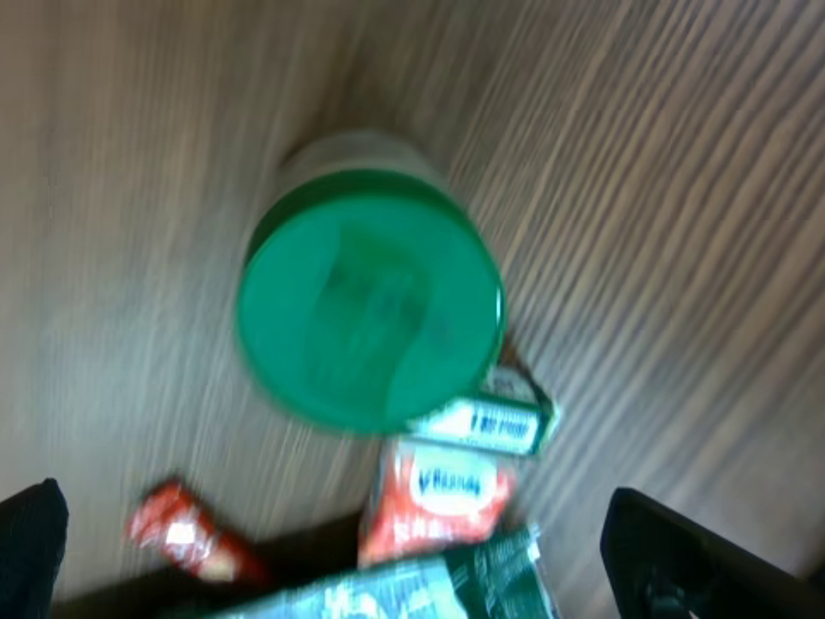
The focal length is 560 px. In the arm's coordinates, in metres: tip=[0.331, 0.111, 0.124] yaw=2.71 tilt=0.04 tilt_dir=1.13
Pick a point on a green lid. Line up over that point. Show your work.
Green lid: at (372, 294)
Spot straight below the gripper: (336, 361)
Offset right in the picture ≈ 0.008 m
Offset up in the picture ≈ 0.018 m
Picture right, in the arm's axes = (cos(yaw), sin(yaw)) = (cos(2.71), sin(2.71)) = (-0.908, 0.418)
Picture up, in the arm's axes = (-sin(yaw), cos(yaw)) = (-0.418, -0.908)
Move = offset right · picture right + offset up · picture up = 0.008 · (-0.908, 0.418) + 0.018 · (-0.418, -0.908) = (-0.015, -0.013) m
Goal = tip + move = (0.331, 0.111) + (-0.015, -0.013) = (0.316, 0.098) m
Length of the move = √((-0.015)² + (-0.013)²) = 0.01985 m
Lined up to begin with (within 0.02 m)? 0.01985 < 0.02, so yes
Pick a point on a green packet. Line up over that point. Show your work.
Green packet: at (475, 582)
Spot straight below the gripper: (336, 361)
Offset right in the picture ≈ 0.062 m
Offset up in the picture ≈ -0.147 m
Picture right, in the arm's axes = (cos(yaw), sin(yaw)) = (cos(2.71), sin(2.71)) = (-0.908, 0.418)
Picture up, in the arm's axes = (-sin(yaw), cos(yaw)) = (-0.418, -0.908)
Move = offset right · picture right + offset up · picture up = 0.062 · (-0.908, 0.418) + (-0.147) · (-0.418, -0.908) = (0.005, 0.159) m
Goal = tip + move = (0.331, 0.111) + (0.005, 0.159) = (0.336, 0.270) m
Length of the move = √(0.005² + 0.159²) = 0.159 m
Lined up to begin with (within 0.02 m)? 0.159 ≥ 0.02, so no
